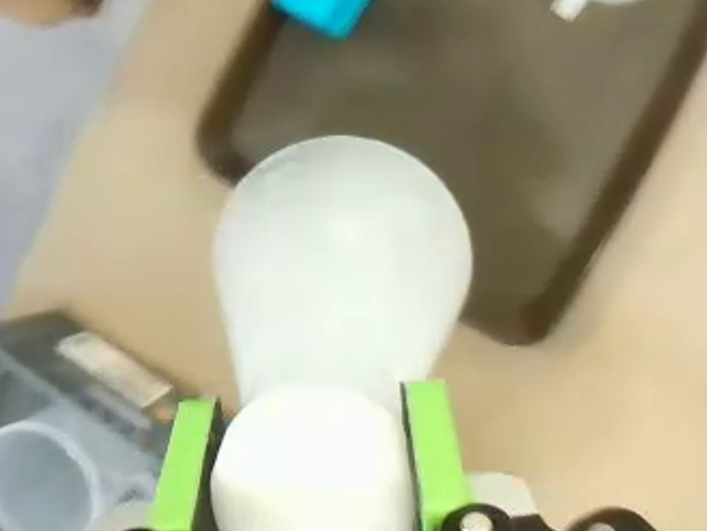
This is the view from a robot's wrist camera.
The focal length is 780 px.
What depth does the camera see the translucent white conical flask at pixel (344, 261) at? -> ~190 millimeters
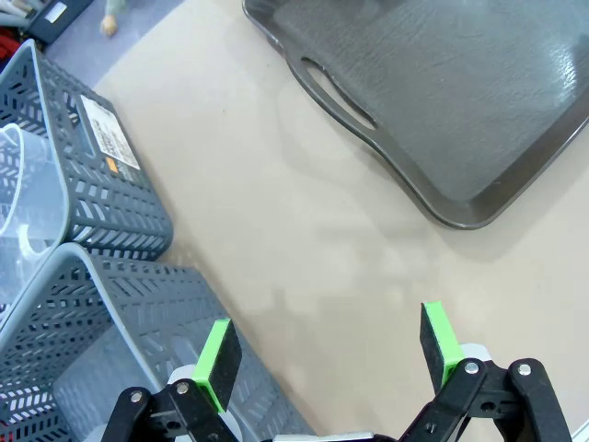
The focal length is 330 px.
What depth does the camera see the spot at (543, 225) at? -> ~208 millimeters
